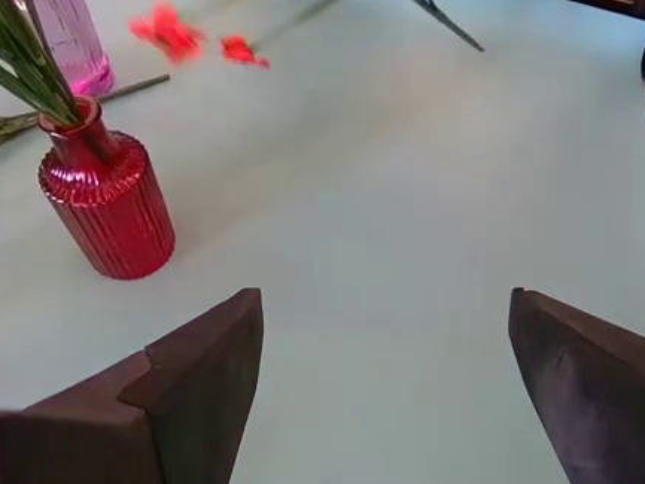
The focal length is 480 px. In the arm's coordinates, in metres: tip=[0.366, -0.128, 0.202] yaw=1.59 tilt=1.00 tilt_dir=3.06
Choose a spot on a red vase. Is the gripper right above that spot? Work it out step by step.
Red vase: pixel (96, 173)
Where the gripper would land: (313, 472)
Error right in the image ≈ -0.131 m
Error up in the image ≈ 0.128 m
Image right, in the arm's axes = (cos(yaw), sin(yaw)) = (cos(1.59), sin(1.59)) = (-0.019, 1.000)
Image up, in the arm's axes = (-sin(yaw), cos(yaw)) = (-1.000, -0.019)
Move = error right × image right + error up × image up = -0.131 × (-0.019, 1.000) + 0.128 × (-1.000, -0.019) = (-0.126, -0.133) m
Goal = tip + move = (0.366, -0.128) + (-0.126, -0.133) = (0.240, -0.261) m
Distance to move = √((-0.126)² + (-0.133)²) = 0.183 m
Lined up (within 0.02 m)? 0.183 ≥ 0.02, so no
